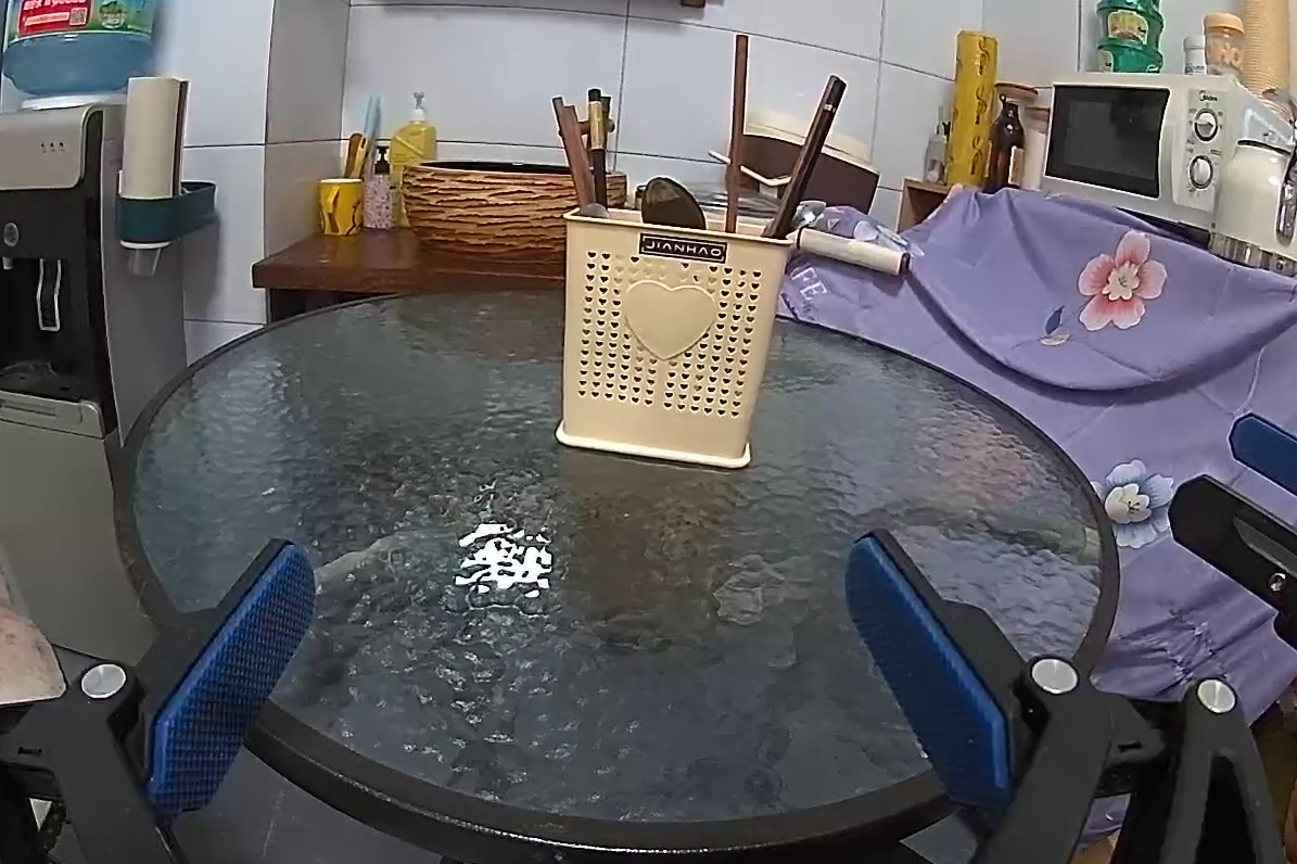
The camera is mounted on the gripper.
1. Which side of the frame, right or left, is free of the microwave near (x=1104, y=144)?
[a] left
[b] right
a
2. In the picture, is moving to the purple flowered cloth near (x=1110, y=330) from the centre a move away from or towards the right edge?
[a] away from
[b] towards
b
